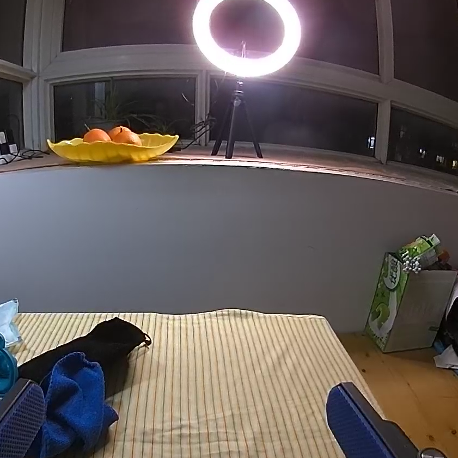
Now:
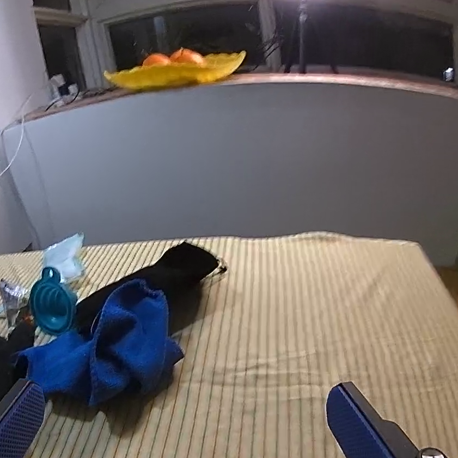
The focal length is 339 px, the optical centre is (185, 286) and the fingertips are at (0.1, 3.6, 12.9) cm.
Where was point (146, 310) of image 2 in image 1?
[86, 379]
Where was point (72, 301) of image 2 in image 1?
[14, 365]
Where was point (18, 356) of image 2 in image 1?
out of view
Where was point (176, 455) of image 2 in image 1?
out of view
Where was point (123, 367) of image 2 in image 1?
[69, 427]
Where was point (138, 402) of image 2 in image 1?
out of view
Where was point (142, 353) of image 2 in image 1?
[84, 415]
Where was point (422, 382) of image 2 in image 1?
[327, 434]
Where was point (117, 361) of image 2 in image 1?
[63, 421]
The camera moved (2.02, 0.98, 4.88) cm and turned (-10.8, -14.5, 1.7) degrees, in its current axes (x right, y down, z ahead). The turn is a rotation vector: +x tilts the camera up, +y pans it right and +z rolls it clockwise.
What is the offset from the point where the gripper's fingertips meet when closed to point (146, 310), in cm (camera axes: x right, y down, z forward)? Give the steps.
In image 1: (86, 379)
Lens distortion: too large to triangulate
Depth ≈ 28.3 cm
Right of the camera = (x − centre x) × depth / focal length = (146 − 185) × 28.3 / 339 = -3.3 cm
Down from the camera = (y − centre y) × depth / focal length = (310 − 286) × 28.3 / 339 = 2.0 cm
From the fingertips = (right, down, depth) − fingertips = (-3.3, 2.0, 28.3) − (0.1, 3.6, 12.9) = (-3.4, -1.6, 15.4) cm
Would the fingertips close on that exact spot? no
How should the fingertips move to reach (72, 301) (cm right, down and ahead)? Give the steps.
In image 1: (14, 365)
Lens distortion: too large to triangulate
Depth ≈ 33.2 cm
Right of the camera ≈ -11.6 cm
Down from the camera ≈ 1.5 cm
From the fingertips = (right, down, depth) − fingertips = (-11.6, 1.5, 33.2) − (0.1, 3.6, 12.9) = (-11.7, -2.1, 20.3) cm
Would the fingertips close on that exact spot? no
